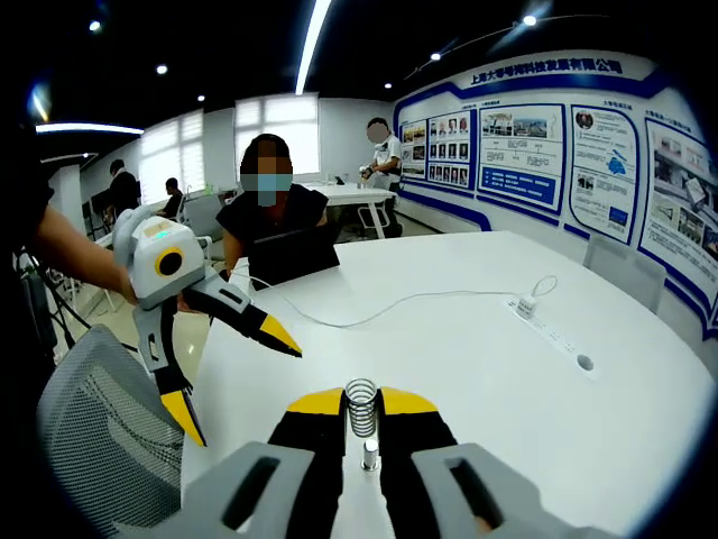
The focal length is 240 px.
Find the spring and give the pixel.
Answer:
(361,404)

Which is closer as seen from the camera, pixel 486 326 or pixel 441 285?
pixel 486 326

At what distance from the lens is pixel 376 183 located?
273.0cm

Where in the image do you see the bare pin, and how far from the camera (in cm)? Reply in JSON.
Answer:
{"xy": [370, 453], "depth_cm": 15.4}

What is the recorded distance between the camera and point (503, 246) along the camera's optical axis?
775mm

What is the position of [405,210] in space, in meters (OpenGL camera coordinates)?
(0.850, 1.359, -4.562)

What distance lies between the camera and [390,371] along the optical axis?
11.84 inches

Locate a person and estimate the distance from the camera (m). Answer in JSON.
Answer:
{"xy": [274, 219], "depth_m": 0.815}

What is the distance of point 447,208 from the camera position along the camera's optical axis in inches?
127.74

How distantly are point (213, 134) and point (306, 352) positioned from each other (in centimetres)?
488.6

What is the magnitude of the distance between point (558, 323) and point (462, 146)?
2975mm

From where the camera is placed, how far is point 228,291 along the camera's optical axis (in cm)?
20.7

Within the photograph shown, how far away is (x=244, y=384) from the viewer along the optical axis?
267 mm

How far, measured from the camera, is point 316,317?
0.41 m

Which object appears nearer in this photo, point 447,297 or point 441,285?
point 447,297

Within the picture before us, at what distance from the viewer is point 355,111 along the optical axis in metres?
3.83

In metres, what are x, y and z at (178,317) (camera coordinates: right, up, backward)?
(-1.643, -0.347, -1.620)

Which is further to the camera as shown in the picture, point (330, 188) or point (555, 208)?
point (330, 188)

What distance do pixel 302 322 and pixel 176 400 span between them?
0.27m

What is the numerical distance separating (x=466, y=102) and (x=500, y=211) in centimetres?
150.0
